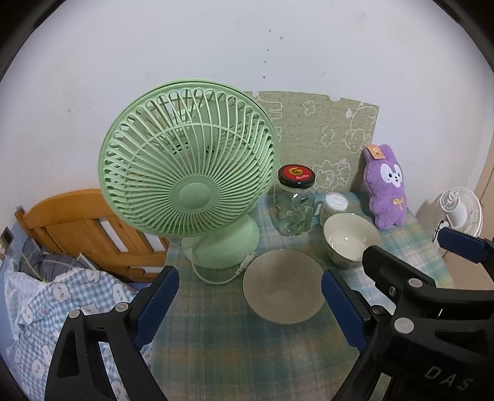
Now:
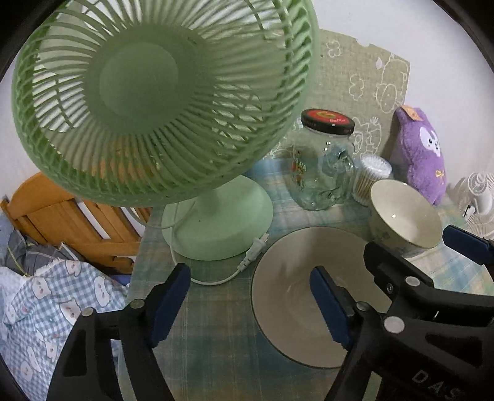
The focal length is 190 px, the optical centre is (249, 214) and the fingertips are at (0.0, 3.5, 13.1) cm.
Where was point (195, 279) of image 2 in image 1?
[208, 280]
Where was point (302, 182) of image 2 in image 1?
[279, 217]
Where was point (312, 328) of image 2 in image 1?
[280, 303]
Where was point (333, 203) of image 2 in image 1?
[300, 231]
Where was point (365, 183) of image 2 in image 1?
[327, 215]
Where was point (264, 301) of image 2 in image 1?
[250, 293]
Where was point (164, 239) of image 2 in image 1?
[185, 254]
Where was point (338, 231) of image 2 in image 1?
[297, 252]
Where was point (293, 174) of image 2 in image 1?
[274, 209]
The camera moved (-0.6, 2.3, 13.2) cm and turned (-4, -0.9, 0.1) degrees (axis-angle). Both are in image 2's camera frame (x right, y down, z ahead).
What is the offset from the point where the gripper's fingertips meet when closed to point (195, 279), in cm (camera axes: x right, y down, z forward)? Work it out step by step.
Match in image 1: (208, 280)
Lens distortion: small
With the camera's turn undone = (208, 280) rotated by (4, 0.9, -0.1) degrees = (212, 265)
Disparity in x = 212 − 195 = 17 px
Pixels from centre = 212 − 249 = -37 px
Depth = (focal length × move right − pixels from centre × move ahead) ÷ disparity = (190 × (-0.6) − (-37) × 13.2) ÷ 17 = (-114 − (-488.4)) ÷ 17 = 374.4 ÷ 17 = 22.0 cm
Right of the camera ≈ -6.7 cm
Down from the camera ≈ 8.0 cm
From the fingertips = (right, down, depth) − fingertips = (-6.7, 8.0, 22.0) − (0.0, 3.5, 13.1) = (-6.7, 4.5, 8.9) cm
If I closed now, would that point be between the fingertips? no
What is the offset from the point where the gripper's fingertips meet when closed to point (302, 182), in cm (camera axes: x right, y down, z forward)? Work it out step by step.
Match in image 1: (279, 217)
Lens distortion: small
With the camera's turn undone = (279, 217) rotated by (4, 0.9, -0.1) degrees = (282, 204)
Disparity in y = 204 − 182 = 22 px
Pixels from centre = 204 − 214 = -10 px
Depth = (focal length × move down − pixels from centre × move ahead) ÷ disparity = (190 × 2.3 − (-10) × 13.2) ÷ 22 = (437 − (-132)) ÷ 22 = 569 ÷ 22 = 25.9 cm
Right of the camera ≈ 7.5 cm
Down from the camera ≈ -4.6 cm
From the fingertips = (right, down, depth) − fingertips = (7.5, -4.6, 25.9) − (0.0, 3.5, 13.1) = (7.5, -8.1, 12.8) cm
If I closed now, would that point be between the fingertips? no
